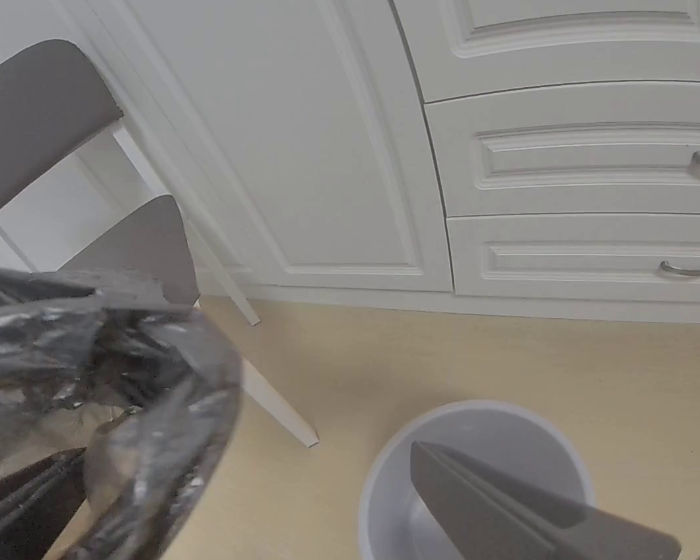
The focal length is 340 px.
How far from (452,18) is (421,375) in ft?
1.873

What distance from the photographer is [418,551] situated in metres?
0.447

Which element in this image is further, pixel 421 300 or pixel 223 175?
pixel 421 300

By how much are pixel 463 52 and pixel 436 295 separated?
446mm

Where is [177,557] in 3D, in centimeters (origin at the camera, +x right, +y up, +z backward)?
(-29.6, -55.3, -49.0)

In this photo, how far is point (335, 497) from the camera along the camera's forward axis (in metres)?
0.540

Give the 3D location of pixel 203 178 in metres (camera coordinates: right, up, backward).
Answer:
(-0.274, 0.199, -0.597)

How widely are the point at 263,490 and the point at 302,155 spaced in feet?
1.971

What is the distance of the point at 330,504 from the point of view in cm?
53.3

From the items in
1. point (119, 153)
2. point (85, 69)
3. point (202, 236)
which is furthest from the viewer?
point (202, 236)

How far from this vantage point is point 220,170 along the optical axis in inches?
22.44

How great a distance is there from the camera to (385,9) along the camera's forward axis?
0.326 meters

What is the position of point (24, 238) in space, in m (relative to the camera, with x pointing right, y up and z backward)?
(-0.817, 0.114, -0.607)

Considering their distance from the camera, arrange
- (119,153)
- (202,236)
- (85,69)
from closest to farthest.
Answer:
(85,69), (119,153), (202,236)

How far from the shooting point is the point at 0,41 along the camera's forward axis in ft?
1.188

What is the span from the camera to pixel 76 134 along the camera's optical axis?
421 mm

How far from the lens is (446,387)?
63.3 cm

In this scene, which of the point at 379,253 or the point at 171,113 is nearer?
the point at 171,113

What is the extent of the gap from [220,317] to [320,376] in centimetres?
39.5

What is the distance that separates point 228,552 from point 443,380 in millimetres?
509

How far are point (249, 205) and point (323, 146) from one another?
213mm

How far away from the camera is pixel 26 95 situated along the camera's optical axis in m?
0.346

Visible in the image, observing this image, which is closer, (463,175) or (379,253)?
(463,175)
